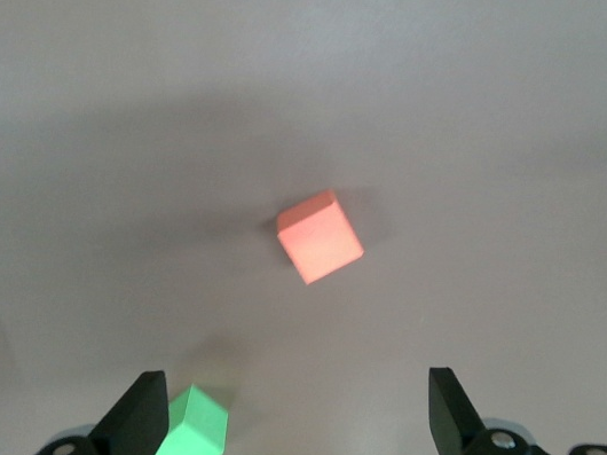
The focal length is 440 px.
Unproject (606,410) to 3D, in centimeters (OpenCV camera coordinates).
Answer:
(42.5, 25.8, 60.1)

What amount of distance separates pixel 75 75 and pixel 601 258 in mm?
607

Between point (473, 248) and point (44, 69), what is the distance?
1.546ft

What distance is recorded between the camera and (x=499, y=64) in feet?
1.41

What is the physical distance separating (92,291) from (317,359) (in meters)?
0.27

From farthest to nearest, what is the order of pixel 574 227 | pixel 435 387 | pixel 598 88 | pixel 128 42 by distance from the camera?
pixel 574 227 → pixel 598 88 → pixel 128 42 → pixel 435 387

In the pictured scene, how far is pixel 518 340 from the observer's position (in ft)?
1.80

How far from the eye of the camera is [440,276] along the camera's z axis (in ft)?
1.67

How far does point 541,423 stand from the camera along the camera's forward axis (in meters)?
0.60

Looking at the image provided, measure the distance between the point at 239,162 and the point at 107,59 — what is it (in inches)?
5.96

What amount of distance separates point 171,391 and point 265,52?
399 mm

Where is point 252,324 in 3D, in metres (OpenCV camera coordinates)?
(-0.058, 0.111, 0.516)

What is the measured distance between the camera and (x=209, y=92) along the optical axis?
425 mm

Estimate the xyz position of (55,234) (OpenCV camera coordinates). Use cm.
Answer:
(-25.2, 0.7, 46.3)

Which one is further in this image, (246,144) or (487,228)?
(487,228)

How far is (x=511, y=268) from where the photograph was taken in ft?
1.68

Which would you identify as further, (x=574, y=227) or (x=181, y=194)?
(x=574, y=227)

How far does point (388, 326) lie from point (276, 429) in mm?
198

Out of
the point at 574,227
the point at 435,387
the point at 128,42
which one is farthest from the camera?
the point at 574,227

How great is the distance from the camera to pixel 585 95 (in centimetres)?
44.6

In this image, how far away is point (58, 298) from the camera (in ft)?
1.60

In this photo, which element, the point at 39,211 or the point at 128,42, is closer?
the point at 128,42

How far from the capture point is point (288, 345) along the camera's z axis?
0.53 metres
